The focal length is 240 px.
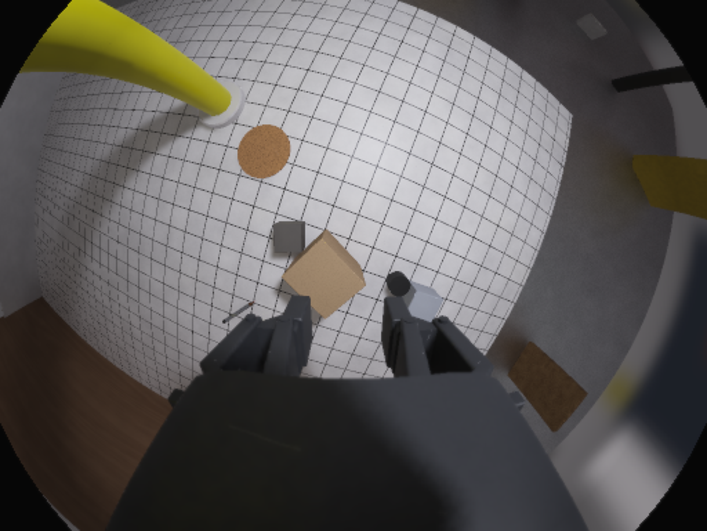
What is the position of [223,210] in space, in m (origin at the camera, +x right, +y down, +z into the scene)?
(-0.227, -0.095, 0.369)

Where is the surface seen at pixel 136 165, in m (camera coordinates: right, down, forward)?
(-0.454, -0.209, 0.324)

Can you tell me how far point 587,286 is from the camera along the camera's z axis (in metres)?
1.247

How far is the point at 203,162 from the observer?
342mm

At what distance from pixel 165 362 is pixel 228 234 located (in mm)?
418

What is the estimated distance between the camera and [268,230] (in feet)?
1.258

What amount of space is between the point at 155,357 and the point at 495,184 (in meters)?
0.883

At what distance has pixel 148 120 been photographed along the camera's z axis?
0.986ft

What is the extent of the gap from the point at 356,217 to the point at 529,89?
0.486m

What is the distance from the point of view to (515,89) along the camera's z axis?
0.321 meters

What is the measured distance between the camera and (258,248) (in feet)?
1.282

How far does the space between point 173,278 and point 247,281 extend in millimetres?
178

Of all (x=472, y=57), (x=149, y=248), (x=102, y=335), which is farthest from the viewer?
(x=102, y=335)

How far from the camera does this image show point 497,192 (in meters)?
0.383

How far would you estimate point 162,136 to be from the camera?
1.036ft

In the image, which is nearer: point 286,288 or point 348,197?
point 348,197

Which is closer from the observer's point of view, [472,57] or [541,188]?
[472,57]

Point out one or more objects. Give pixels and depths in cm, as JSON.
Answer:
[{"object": "cube", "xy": [289, 237], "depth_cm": 34.6}, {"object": "block", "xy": [423, 302], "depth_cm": 37.5}, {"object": "box", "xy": [325, 274], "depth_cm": 30.7}, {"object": "coaster", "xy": [264, 151], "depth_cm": 34.3}, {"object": "pencil", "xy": [238, 313], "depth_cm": 41.5}, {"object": "cap", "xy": [398, 284], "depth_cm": 39.2}]
